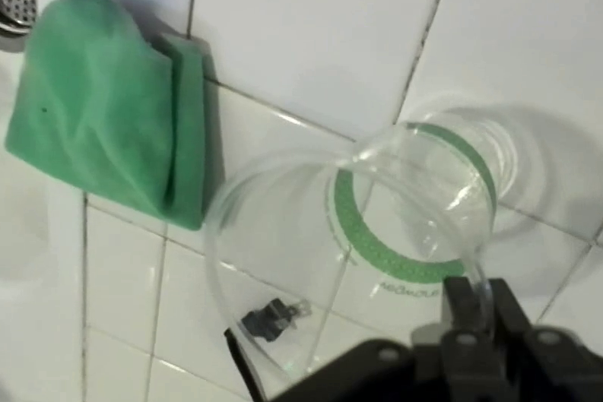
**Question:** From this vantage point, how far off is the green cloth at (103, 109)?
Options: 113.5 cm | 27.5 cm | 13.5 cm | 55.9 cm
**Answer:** 27.5 cm

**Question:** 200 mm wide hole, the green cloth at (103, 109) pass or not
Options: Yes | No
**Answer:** Yes

